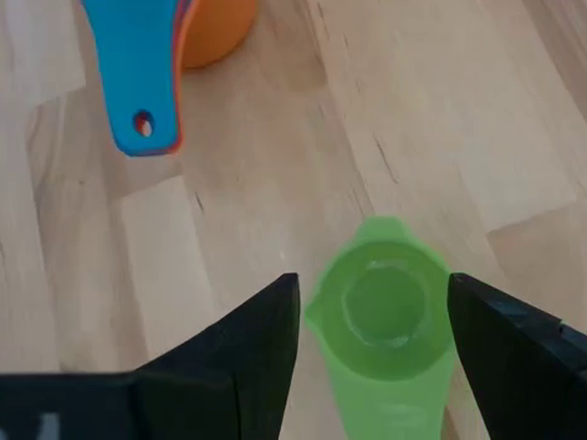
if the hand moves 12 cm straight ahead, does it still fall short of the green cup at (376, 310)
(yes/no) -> No.
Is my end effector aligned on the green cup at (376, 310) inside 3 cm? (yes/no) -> No.
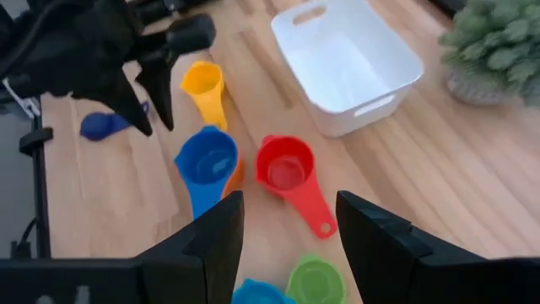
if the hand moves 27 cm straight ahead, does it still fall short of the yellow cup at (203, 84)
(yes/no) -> Yes.
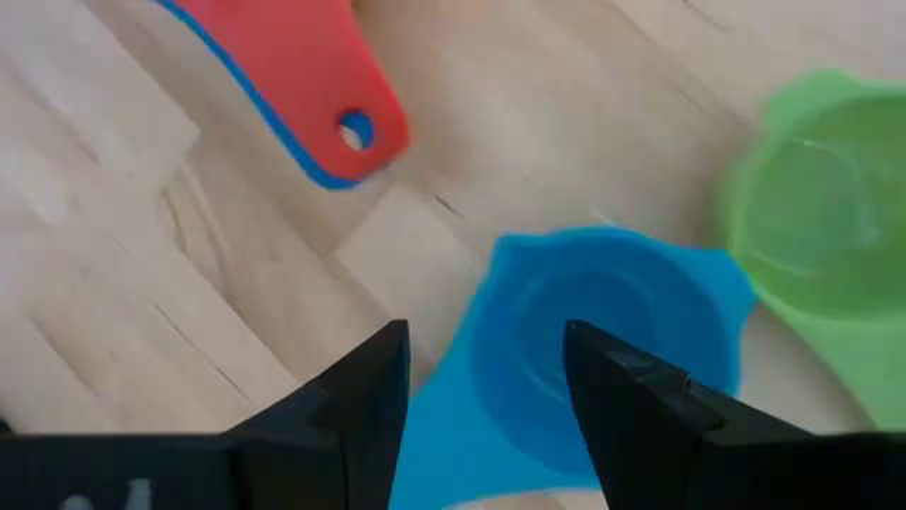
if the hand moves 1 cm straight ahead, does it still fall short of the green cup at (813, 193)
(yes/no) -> Yes.
